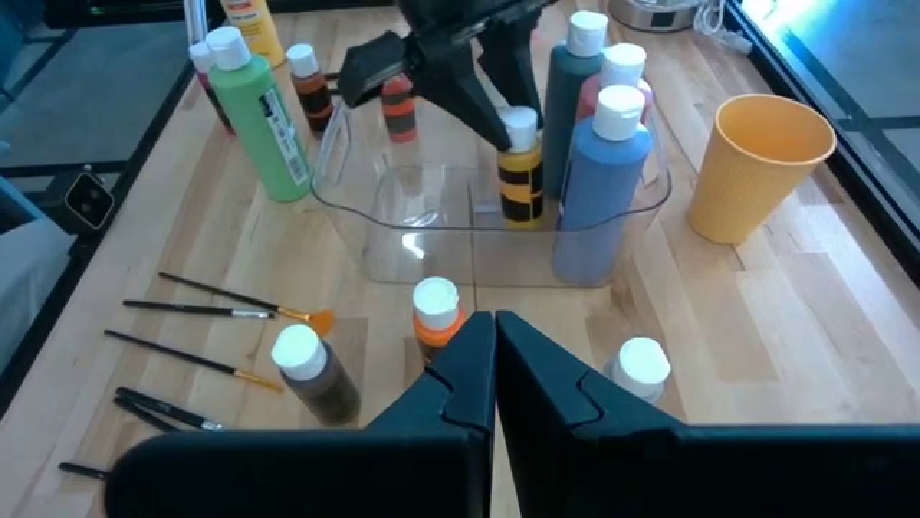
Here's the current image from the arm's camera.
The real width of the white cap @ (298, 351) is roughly 3.1 cm.
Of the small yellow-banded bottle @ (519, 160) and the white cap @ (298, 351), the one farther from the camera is the small yellow-banded bottle.
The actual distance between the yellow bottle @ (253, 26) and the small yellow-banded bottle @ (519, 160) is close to 45.2 cm.
